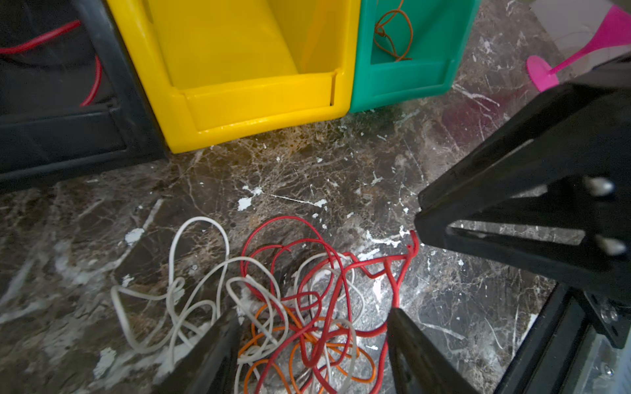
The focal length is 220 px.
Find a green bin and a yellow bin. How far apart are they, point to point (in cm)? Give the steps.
Green bin: pixel (388, 81), depth: about 17.0 cm
Yellow bin: pixel (246, 67), depth: about 17.7 cm
Offset in the image plane: about 11.2 cm
Depth offset = 17.7 - 17.0 = 0.7 cm
Straight-line distance = sqrt(offset in the image plane^2 + depth offset^2) = sqrt(11.2^2 + 0.7^2) = 11.2 cm
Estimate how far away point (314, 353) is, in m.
0.126
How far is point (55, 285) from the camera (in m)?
0.112
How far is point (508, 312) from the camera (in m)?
0.204
